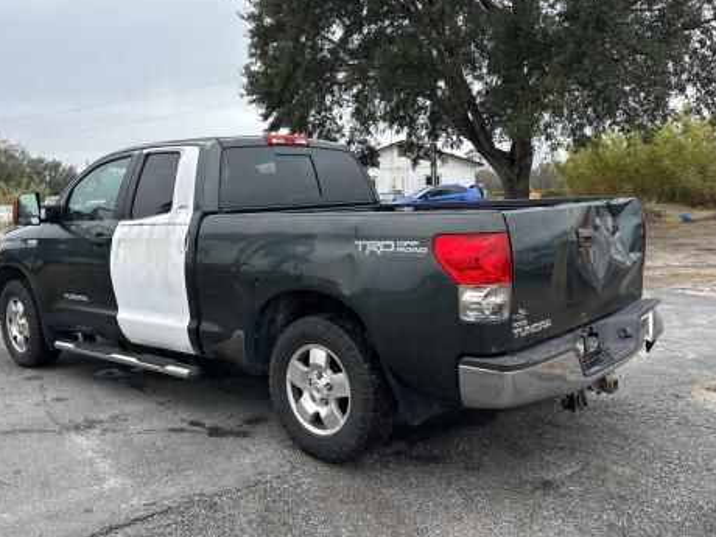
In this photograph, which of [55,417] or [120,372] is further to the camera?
[120,372]

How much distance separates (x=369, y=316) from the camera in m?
3.76

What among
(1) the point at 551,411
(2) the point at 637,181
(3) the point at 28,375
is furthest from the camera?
(2) the point at 637,181

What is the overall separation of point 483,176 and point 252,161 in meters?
75.6

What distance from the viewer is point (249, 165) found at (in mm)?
5039

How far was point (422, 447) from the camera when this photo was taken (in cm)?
439

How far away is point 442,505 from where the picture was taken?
367cm

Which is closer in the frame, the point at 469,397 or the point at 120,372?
the point at 469,397

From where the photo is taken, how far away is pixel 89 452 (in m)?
4.41

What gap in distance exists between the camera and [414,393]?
12.7 ft

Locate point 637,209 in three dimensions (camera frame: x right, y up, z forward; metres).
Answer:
(1.82, 0.39, 4.81)

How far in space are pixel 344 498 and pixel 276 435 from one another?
1019mm

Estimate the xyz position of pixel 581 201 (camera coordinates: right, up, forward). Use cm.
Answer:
(130, 39, 431)

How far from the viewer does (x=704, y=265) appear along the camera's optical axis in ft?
48.3

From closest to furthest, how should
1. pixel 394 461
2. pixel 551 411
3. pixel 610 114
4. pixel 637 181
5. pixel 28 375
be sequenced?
pixel 394 461, pixel 551 411, pixel 28 375, pixel 610 114, pixel 637 181

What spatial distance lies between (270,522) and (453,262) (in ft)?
4.96

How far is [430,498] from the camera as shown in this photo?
373 cm

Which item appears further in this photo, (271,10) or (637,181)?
(637,181)

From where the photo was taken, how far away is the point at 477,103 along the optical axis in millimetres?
21379

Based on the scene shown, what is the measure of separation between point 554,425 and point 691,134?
2925cm

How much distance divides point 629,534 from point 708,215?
90.4 feet

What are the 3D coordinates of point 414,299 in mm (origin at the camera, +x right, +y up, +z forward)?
(276, -151, 3579)

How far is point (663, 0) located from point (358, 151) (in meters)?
10.9
